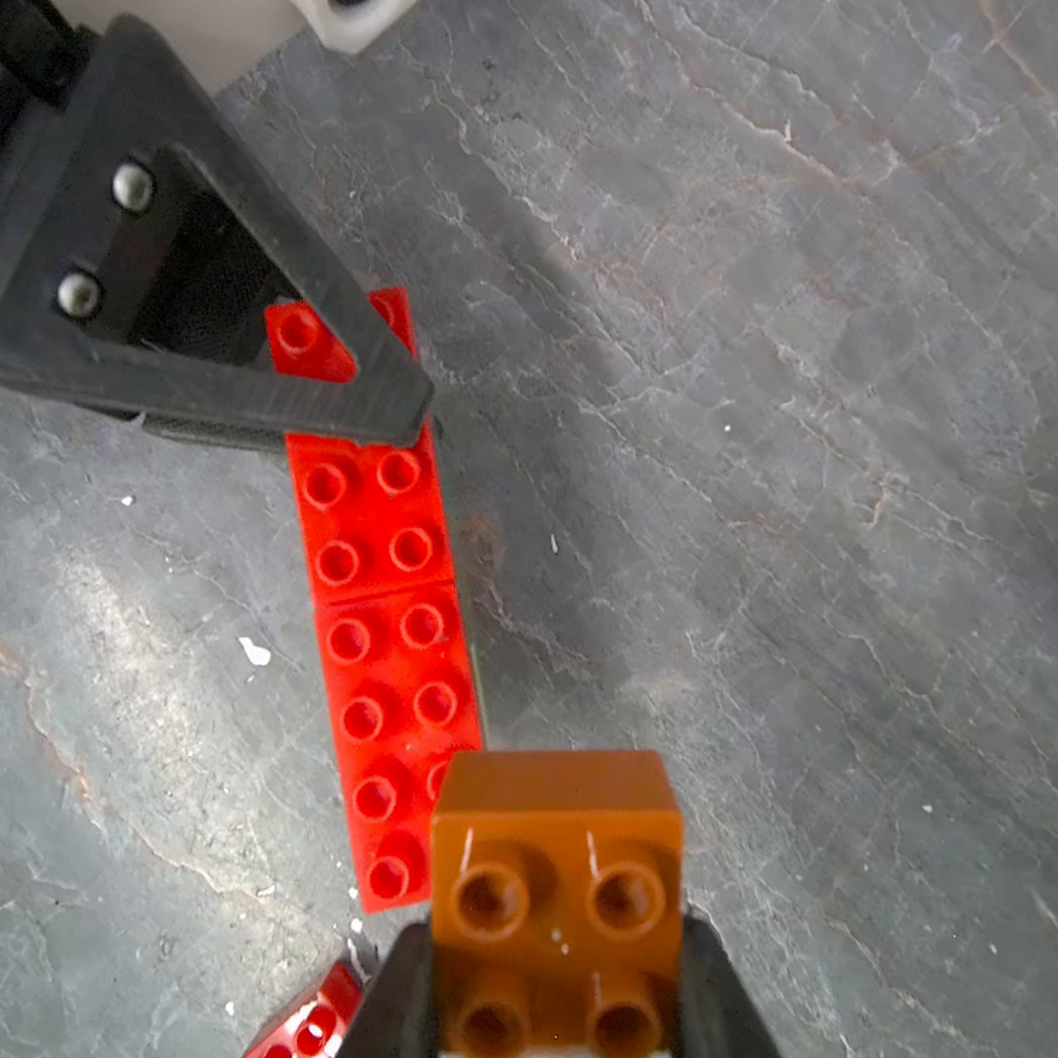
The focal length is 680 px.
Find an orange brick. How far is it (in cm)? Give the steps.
Pixel: (556, 830)
Edges: (433, 909), (680, 909)
Span in pixels = 680 − 433 = 247 px
True span ≈ 3.1 cm
Distance = focal length × true span / span in pixels = 680 × 3.1 / 247 = 8.5 cm
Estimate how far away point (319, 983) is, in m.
0.206
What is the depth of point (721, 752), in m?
0.227
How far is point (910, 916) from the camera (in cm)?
22.4
